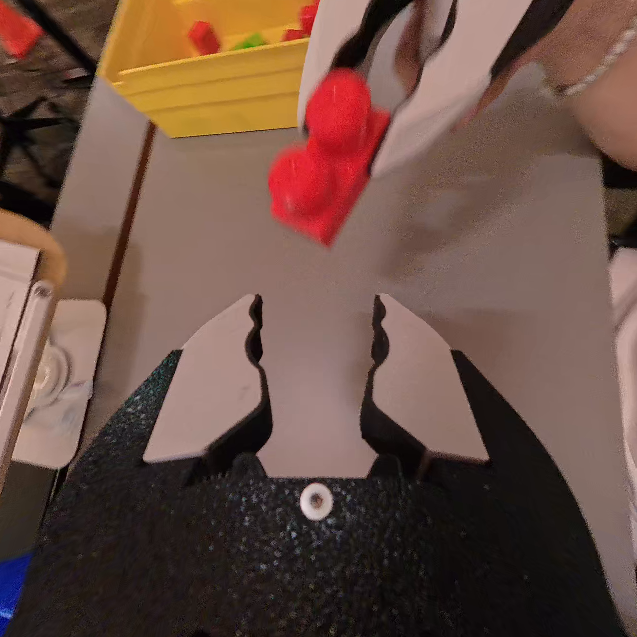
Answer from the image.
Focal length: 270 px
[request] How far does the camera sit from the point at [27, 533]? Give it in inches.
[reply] 13.4 inches
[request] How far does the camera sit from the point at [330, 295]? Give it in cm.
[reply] 30.7 centimetres
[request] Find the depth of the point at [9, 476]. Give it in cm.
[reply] 36.7 centimetres
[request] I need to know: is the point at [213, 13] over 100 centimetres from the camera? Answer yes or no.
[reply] no
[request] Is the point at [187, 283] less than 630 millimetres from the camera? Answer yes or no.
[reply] yes
